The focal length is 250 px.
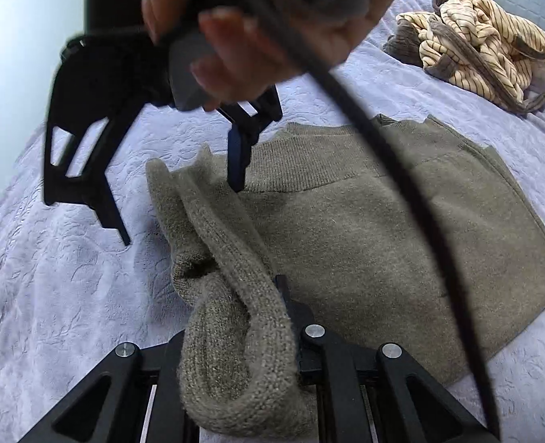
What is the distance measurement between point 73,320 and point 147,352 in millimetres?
204

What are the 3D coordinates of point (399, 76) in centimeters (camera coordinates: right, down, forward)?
(28.8, -31.8, 43.4)

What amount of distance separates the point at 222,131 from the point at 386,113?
0.259 m

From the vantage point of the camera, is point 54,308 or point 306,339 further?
point 54,308

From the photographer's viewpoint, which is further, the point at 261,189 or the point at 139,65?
the point at 261,189

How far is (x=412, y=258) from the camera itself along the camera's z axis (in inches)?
7.20

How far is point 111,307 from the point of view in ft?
0.636

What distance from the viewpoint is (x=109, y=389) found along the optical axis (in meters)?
0.049

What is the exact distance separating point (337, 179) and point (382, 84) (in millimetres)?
313

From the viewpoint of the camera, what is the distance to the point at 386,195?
231 mm

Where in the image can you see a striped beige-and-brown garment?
(474, 44)

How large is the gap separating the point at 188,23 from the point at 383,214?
21.0 cm

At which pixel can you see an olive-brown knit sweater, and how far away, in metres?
(398, 233), 0.201 metres

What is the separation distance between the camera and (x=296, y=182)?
253 mm

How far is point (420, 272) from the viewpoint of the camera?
17.4cm

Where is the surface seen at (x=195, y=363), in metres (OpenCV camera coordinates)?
(-0.025, 0.047, 0.070)

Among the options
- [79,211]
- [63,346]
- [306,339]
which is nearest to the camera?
[306,339]

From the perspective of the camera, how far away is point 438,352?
0.137m

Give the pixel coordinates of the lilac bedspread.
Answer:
[34, 286]

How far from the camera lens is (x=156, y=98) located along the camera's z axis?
0.101 metres
